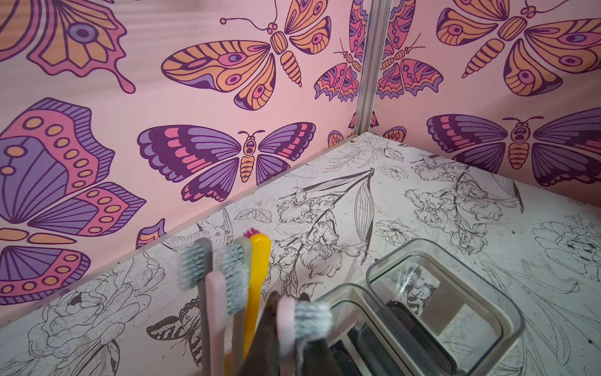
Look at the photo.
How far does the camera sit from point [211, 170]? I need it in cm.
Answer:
38.6
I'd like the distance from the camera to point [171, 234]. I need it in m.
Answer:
0.345
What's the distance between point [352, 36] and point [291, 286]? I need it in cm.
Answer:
53.7
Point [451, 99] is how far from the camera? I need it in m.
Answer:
0.501
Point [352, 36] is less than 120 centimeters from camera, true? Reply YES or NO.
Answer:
YES
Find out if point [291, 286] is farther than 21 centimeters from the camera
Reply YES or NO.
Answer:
YES
